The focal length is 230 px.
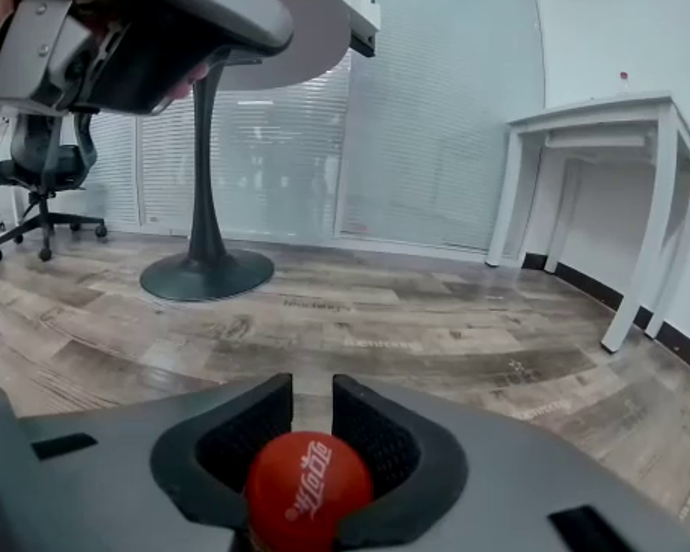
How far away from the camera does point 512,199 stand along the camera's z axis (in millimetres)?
991

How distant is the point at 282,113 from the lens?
840 mm

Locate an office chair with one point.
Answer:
[38, 186]

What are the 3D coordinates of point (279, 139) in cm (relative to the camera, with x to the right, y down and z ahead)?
(-27.6, -60.1, 88.3)

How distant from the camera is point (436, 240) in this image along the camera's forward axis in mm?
1134

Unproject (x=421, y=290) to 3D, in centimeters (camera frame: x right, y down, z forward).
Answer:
(24.6, 4.7, 73.8)

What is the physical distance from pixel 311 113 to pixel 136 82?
39.00 inches

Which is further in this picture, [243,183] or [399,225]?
[399,225]

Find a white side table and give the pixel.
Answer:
(660, 195)

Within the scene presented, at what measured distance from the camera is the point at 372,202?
3.399 ft

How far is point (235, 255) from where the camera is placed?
0.743 m

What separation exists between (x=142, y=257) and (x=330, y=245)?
2.670ft

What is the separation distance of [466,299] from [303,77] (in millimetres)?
961

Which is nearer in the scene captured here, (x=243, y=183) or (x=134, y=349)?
(x=134, y=349)

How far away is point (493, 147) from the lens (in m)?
0.967

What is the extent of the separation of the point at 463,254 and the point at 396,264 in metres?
0.470

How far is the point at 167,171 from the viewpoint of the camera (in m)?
0.859

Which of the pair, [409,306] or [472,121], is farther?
[472,121]

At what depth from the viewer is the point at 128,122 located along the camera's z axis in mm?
724
